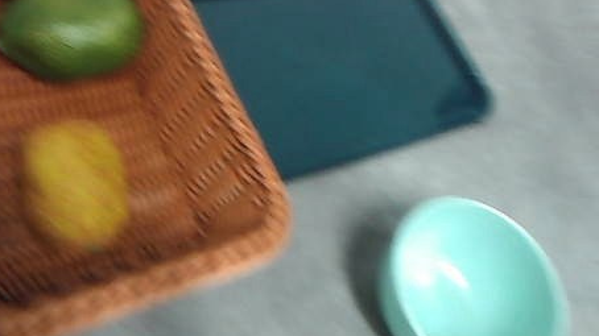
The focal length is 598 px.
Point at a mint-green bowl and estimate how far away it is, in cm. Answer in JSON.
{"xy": [475, 291], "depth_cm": 43.5}
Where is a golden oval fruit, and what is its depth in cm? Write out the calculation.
Pixel: (75, 185)
Edges: (70, 120), (80, 253)
Size in the image = √((80 - 70)² + (253 - 120)²) = 133 px
Real size ≈ 7.0 cm
Depth = focal length · real size / size in the image = 598 · 7.0 / 133 = 31.5 cm
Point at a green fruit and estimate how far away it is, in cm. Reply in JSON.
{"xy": [71, 25], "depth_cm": 33.0}
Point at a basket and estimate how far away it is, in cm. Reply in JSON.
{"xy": [235, 192], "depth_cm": 34.7}
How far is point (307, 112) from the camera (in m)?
0.439
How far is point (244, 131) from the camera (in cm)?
33.8
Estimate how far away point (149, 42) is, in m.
0.374
